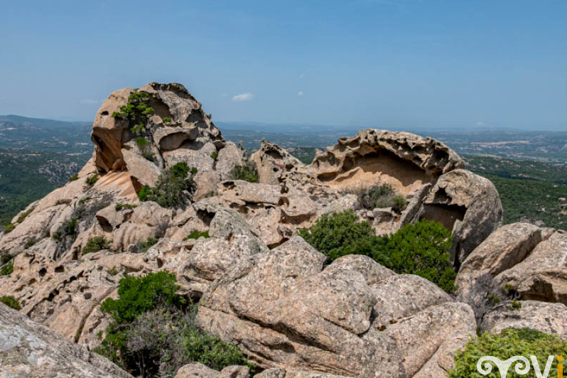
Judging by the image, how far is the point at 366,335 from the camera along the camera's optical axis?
951cm

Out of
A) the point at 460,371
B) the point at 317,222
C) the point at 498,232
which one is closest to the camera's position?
the point at 460,371

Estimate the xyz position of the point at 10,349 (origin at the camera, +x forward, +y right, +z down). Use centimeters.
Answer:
(600, -441, 258)

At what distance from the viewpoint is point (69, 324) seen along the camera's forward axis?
46.0 ft

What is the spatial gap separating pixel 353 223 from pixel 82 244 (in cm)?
2051

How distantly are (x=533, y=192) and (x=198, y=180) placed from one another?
71.4 m

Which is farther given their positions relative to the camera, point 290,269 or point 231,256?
point 231,256

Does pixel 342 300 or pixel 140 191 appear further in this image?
pixel 140 191

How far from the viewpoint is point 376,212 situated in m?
22.1

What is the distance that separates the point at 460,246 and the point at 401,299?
9165 mm

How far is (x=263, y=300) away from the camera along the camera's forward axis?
428 inches

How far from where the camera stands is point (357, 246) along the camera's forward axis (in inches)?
710

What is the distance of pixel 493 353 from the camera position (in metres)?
8.56

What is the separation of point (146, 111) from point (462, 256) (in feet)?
109

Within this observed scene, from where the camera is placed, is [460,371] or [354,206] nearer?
[460,371]

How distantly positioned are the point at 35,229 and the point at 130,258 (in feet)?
73.9

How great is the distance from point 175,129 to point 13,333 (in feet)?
119

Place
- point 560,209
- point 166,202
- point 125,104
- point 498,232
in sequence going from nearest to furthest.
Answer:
point 498,232 → point 166,202 → point 125,104 → point 560,209

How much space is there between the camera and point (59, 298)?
16505 mm

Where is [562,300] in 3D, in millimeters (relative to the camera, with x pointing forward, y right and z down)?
(13354, 9700, 3876)

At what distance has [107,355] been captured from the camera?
11442mm

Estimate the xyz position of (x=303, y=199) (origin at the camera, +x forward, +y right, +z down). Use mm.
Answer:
(23770, 1250, 650)

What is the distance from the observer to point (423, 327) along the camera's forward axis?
10.4m
